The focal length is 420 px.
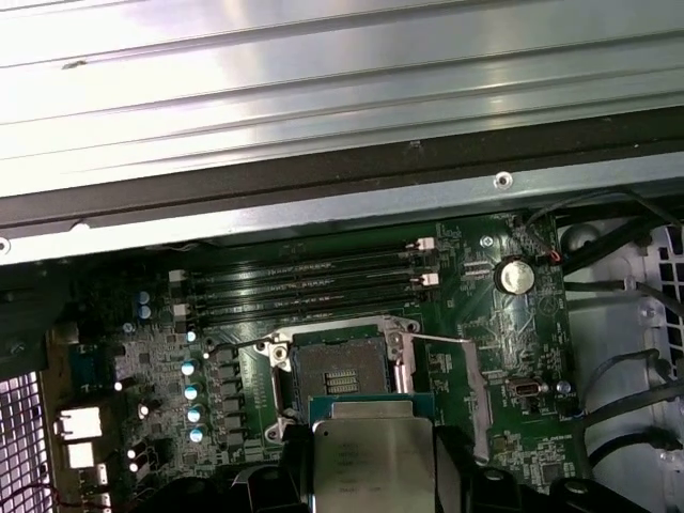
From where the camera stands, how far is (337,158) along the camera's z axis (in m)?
0.11

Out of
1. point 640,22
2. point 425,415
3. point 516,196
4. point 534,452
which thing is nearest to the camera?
point 516,196

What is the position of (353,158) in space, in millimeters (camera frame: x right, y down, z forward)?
(3, -28, 112)

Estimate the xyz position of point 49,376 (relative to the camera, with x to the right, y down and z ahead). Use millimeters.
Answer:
(-165, 65, 236)

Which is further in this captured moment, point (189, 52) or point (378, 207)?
point (189, 52)

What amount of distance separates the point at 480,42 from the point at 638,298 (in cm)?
19.9

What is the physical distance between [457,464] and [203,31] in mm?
302

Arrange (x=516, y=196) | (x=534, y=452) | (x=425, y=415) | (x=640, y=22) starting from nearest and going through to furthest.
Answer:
1. (x=516, y=196)
2. (x=425, y=415)
3. (x=534, y=452)
4. (x=640, y=22)

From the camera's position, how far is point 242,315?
0.859 feet

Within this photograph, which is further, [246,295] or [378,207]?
[246,295]

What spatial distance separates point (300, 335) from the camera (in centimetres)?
26.0

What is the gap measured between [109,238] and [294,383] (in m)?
0.17

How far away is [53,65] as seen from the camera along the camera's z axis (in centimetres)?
28.9

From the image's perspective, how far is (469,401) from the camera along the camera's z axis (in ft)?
0.85

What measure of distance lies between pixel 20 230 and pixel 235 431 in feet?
0.61

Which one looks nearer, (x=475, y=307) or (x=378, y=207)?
(x=378, y=207)

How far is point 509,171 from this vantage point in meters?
0.11

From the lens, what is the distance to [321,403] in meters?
0.15

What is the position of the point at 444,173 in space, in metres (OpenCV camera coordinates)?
(0.027, -0.024, 0.113)

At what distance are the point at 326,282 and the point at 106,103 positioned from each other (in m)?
0.20

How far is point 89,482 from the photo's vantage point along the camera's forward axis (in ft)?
0.81

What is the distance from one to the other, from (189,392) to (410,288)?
150mm

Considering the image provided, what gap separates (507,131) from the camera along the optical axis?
111 millimetres
